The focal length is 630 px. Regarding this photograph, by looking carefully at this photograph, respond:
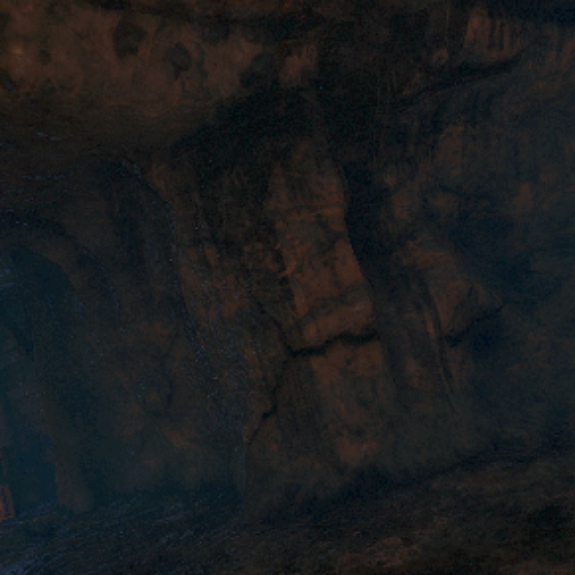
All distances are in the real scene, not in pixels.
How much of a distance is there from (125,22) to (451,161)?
4.82 m

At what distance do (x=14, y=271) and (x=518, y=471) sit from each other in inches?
359

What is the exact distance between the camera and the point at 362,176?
332 inches

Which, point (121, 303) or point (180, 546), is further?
point (121, 303)

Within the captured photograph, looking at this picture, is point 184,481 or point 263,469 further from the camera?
point 184,481

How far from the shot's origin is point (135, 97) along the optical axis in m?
6.42

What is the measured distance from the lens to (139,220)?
8836mm

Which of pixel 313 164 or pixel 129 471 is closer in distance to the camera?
pixel 313 164

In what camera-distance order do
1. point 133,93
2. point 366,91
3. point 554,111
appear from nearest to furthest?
1. point 133,93
2. point 366,91
3. point 554,111

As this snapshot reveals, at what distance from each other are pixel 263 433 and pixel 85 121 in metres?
3.78

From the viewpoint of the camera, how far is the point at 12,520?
11324mm

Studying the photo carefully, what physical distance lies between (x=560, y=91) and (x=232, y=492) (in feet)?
24.6

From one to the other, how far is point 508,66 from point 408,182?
6.46ft

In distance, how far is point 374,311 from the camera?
7.44m

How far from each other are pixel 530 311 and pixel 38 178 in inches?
267

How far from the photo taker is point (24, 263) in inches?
436

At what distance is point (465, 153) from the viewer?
890 centimetres

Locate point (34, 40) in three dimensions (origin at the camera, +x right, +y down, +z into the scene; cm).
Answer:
(-214, -211, 561)

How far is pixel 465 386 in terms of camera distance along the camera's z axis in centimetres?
807

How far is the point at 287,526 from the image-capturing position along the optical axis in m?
6.32

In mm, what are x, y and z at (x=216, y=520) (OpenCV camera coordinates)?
(-806, 2753, 7511)

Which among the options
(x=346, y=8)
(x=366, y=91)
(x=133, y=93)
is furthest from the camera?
(x=366, y=91)

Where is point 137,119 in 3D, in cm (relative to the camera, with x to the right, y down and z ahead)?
(-153, -174, 673)
